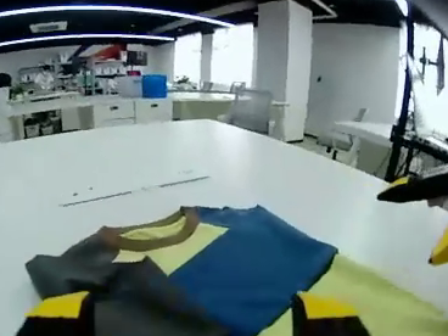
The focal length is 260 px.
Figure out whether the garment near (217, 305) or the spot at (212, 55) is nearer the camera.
the garment near (217, 305)
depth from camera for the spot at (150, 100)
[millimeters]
around 2329 mm
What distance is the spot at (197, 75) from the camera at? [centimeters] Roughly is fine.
around 610 cm
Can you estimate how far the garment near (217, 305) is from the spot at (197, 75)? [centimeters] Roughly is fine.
around 639 cm
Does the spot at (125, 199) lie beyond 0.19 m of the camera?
yes
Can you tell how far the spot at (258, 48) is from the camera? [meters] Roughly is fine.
around 4.17 m
